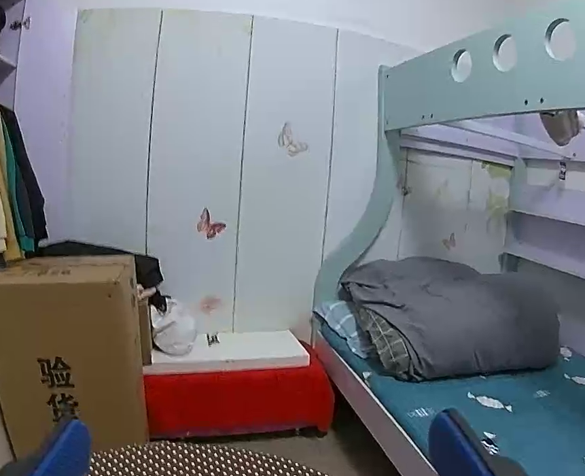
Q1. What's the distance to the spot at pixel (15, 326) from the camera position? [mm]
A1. About 964 mm.

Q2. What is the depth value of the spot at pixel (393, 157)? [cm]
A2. Maybe 196.9 cm.

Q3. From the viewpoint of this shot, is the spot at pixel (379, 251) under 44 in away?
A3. Nope

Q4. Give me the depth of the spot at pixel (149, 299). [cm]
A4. Roughly 159.0 cm.

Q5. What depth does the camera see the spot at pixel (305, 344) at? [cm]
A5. 195.7 cm, roughly.

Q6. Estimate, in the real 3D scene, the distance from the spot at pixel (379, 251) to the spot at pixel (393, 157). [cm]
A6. Looks like 46.9 cm.

